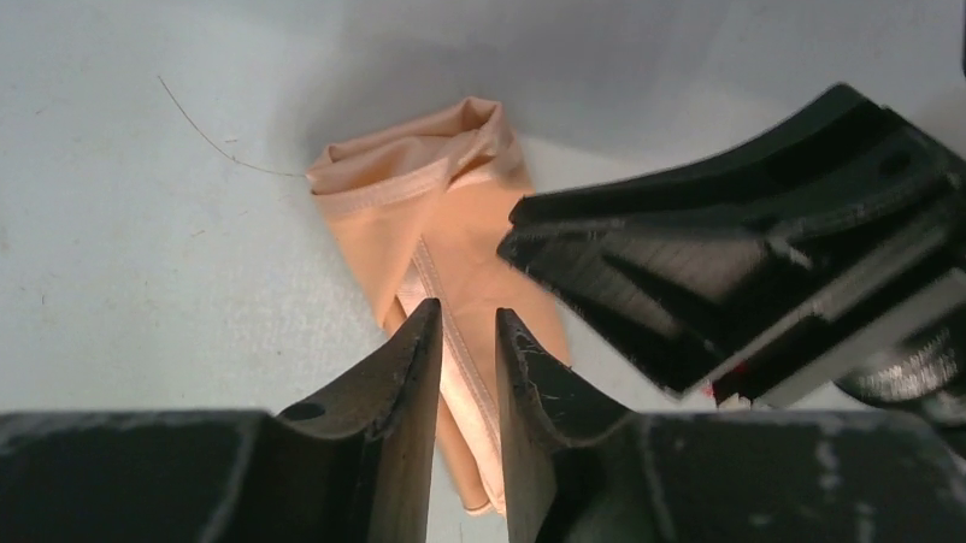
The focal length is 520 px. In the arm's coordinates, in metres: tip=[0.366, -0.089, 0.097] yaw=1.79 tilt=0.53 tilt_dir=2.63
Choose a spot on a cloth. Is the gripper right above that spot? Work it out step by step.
Cloth: pixel (420, 184)
Where the gripper would land: (414, 241)
Gap right in the image: about 0.004 m
Gap up in the image: about 0.022 m
Image right, in the arm's axes = (cos(yaw), sin(yaw)) = (cos(1.79), sin(1.79)) = (-0.217, 0.976)
Image up, in the arm's axes = (-sin(yaw), cos(yaw)) = (-0.976, -0.217)
Move = gap right * image right + gap up * image up = 0.004 * (-0.217, 0.976) + 0.022 * (-0.976, -0.217) = (-0.022, -0.001) m
New position = tip + move = (0.366, -0.089) + (-0.022, -0.001) = (0.344, -0.090) m
Length of the move = sqrt((-0.022)^2 + (-0.001)^2) = 0.022 m
Lined up (within 0.02 m)? 0.022 >= 0.02, so no
